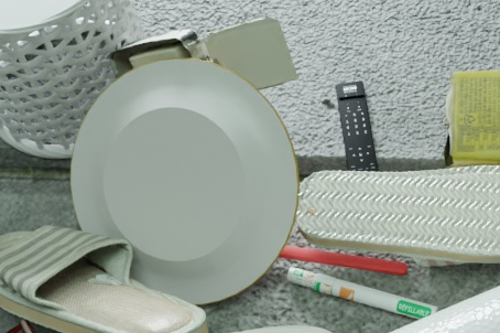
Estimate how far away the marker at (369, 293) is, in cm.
95.0
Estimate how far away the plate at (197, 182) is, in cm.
93.5
